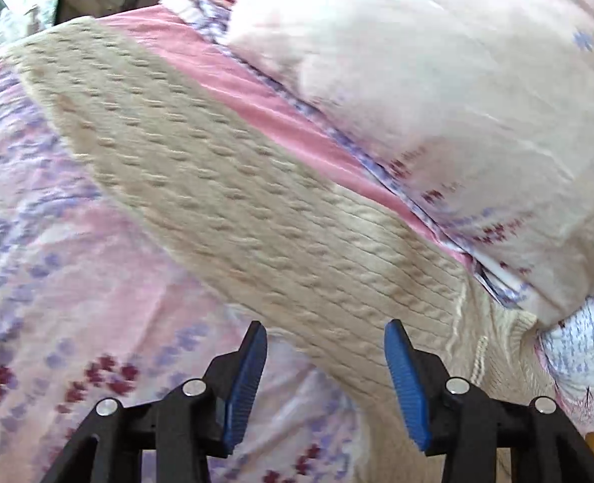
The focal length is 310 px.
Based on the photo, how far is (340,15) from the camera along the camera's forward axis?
0.17 metres

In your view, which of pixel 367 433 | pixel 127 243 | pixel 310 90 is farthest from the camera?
pixel 310 90

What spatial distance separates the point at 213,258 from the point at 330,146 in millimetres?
150

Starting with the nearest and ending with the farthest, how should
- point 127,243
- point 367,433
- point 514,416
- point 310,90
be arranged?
1. point 514,416
2. point 127,243
3. point 367,433
4. point 310,90

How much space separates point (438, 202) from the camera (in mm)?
238

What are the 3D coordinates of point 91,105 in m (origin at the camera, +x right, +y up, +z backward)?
(-0.130, 0.085, -0.147)

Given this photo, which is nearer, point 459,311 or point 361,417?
point 361,417

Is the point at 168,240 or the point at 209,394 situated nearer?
the point at 209,394

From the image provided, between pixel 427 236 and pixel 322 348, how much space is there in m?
0.17

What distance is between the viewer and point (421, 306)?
21.4cm

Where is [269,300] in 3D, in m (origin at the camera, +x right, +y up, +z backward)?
(-0.014, -0.031, -0.158)

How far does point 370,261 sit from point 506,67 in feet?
0.55

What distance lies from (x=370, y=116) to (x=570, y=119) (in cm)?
15.4

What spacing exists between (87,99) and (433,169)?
24.9 centimetres

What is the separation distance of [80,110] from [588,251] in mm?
416

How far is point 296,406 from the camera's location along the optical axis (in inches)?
5.70

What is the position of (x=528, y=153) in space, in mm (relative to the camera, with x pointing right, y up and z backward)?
(163, 66, -169)

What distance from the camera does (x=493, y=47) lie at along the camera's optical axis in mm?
142

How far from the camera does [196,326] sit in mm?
138

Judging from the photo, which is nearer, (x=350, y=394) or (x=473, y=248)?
(x=350, y=394)

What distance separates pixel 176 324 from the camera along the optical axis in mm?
134

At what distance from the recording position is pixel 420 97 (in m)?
0.18

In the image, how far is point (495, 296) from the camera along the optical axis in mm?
285
